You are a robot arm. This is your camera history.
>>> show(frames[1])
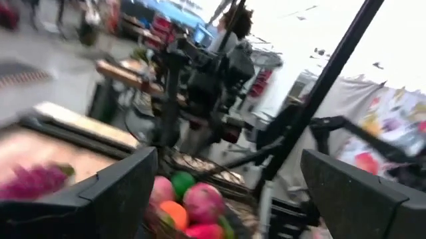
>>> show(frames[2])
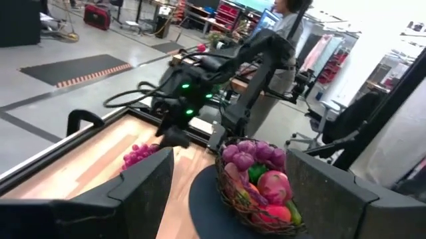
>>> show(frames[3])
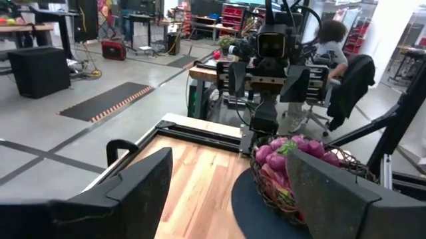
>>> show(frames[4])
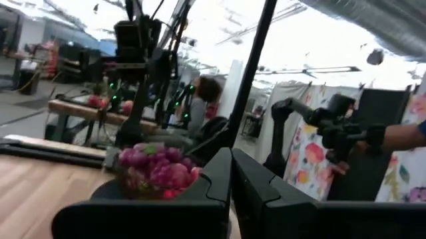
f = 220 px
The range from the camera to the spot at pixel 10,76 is 15.2 feet.
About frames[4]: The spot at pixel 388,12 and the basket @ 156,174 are 10.9 feet apart.
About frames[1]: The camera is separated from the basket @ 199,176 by 2.1 feet.
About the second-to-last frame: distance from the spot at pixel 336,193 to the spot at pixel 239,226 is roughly 1.5 feet
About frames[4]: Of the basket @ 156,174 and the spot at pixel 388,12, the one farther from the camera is the spot at pixel 388,12.
